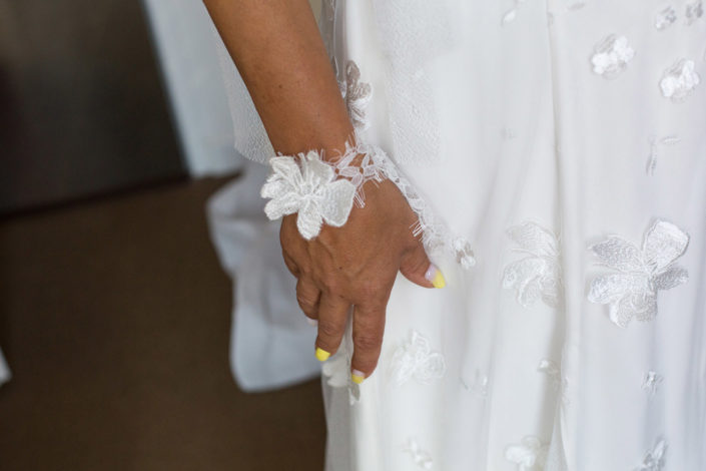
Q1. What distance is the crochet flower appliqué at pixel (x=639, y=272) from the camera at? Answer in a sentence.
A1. Measured from the camera, the crochet flower appliqué at pixel (x=639, y=272) is 916 mm away.

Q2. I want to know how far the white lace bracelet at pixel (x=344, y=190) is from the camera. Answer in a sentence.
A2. Measured from the camera, the white lace bracelet at pixel (x=344, y=190) is 892 mm away.

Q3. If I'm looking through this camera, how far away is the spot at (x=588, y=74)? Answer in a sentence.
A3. Relative to the camera, the spot at (x=588, y=74) sits at a depth of 870 mm.

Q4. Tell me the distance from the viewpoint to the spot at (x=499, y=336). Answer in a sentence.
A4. The spot at (x=499, y=336) lies at roughly 966 mm from the camera.

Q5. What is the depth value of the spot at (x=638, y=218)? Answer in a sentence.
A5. The z-distance from the camera to the spot at (x=638, y=218) is 911 mm.

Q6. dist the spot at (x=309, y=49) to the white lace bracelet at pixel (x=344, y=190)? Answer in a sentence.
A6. The spot at (x=309, y=49) and the white lace bracelet at pixel (x=344, y=190) sit about 121 mm from each other.

